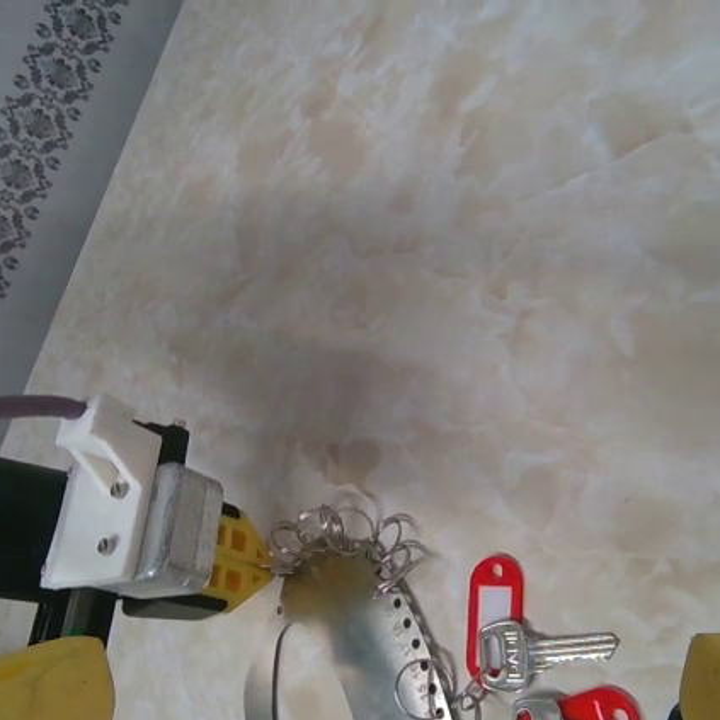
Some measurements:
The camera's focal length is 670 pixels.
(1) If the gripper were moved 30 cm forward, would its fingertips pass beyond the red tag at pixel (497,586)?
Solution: Yes.
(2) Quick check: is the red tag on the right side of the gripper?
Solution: Yes.
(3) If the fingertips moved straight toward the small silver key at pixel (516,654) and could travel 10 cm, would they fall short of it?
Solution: Yes.
